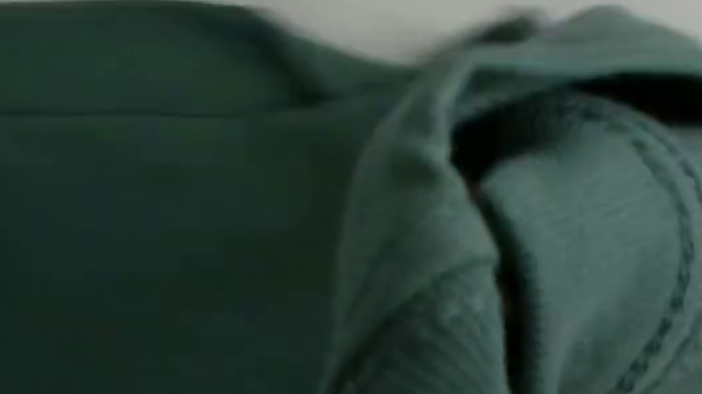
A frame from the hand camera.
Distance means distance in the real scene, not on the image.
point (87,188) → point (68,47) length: 46 millimetres
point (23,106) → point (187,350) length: 87 millimetres
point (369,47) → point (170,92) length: 62 millimetres
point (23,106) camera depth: 341 millimetres
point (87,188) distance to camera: 328 millimetres
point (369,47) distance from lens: 363 millimetres
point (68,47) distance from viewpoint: 349 millimetres
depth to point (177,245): 320 millimetres
